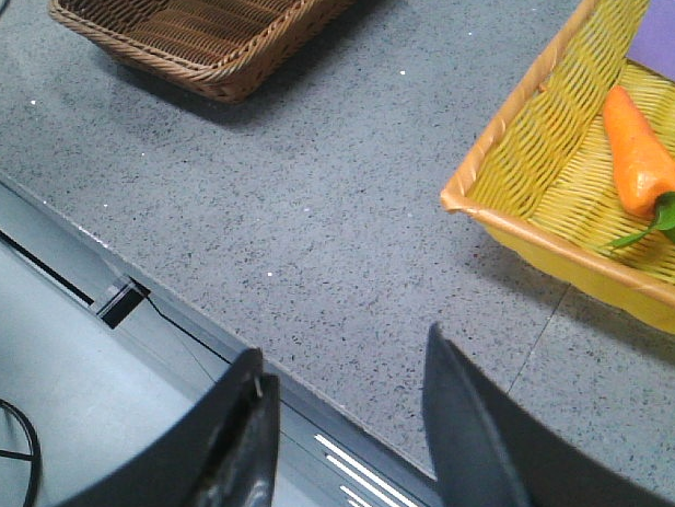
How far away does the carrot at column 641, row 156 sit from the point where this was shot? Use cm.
It's roughly 34.8 centimetres from the lens.

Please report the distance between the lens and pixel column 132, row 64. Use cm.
About 50.7 centimetres.

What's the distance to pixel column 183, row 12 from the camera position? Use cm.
57.9 centimetres or so.

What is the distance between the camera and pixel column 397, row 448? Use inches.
I'd estimate 12.2 inches.

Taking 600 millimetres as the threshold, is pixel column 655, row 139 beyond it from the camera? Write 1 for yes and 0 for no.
0

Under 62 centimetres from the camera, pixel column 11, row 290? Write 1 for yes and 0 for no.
0

